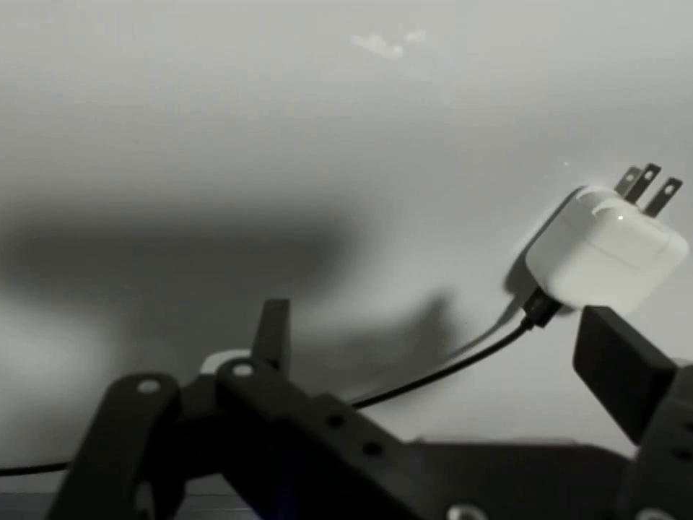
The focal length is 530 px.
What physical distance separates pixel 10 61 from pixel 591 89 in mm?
201

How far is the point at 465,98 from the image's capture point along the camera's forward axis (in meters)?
0.195

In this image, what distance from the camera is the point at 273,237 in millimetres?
217

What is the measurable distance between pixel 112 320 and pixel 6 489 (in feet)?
0.442

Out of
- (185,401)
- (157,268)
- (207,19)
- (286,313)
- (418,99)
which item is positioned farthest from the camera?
(157,268)

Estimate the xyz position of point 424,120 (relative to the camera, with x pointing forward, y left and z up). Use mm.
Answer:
(198, -29, 52)

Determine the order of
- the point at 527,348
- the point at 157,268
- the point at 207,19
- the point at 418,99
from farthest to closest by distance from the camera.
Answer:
the point at 527,348, the point at 157,268, the point at 418,99, the point at 207,19

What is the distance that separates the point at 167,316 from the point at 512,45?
17.6 cm

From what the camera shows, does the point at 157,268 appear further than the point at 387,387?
No

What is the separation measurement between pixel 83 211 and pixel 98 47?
2.44 inches

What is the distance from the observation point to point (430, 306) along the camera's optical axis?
249 millimetres

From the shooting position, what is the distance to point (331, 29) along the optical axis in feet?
0.577

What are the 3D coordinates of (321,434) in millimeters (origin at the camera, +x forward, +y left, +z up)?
(87, 4, -29)

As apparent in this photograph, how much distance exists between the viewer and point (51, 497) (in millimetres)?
288

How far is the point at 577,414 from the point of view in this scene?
1.013 ft

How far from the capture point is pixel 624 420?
0.135m

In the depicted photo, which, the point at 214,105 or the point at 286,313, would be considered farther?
the point at 214,105

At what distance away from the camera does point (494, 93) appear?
0.196m

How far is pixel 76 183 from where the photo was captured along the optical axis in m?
0.193

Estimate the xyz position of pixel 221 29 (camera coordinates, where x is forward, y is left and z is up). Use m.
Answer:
(0.171, 0.040, 0.074)

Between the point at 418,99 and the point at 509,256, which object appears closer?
the point at 418,99

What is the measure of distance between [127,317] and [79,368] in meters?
0.039

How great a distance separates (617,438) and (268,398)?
0.979 feet
